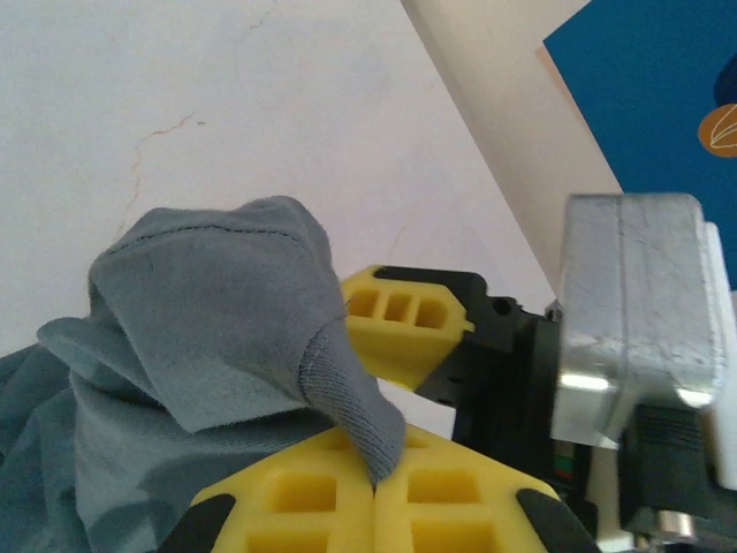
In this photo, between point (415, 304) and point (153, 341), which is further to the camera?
point (415, 304)

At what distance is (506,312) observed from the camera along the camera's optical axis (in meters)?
0.153

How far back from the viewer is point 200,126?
1.372ft

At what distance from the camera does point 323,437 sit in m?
0.082

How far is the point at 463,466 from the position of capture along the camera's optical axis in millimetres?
71

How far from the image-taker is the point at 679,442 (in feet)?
0.232

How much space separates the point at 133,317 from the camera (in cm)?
9.9

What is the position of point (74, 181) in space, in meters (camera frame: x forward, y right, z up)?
(0.341, -0.224, 0.072)

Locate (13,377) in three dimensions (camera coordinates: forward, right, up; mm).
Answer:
(272, -216, -62)

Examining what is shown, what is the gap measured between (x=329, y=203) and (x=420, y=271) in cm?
33.2

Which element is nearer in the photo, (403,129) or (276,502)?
(276,502)

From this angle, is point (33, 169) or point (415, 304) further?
point (33, 169)

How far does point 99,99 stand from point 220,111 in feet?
0.339

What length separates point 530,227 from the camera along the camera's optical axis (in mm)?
731

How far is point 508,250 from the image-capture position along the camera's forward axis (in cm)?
63.8

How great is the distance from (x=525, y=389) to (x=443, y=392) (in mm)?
42

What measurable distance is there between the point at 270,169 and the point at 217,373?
0.383m
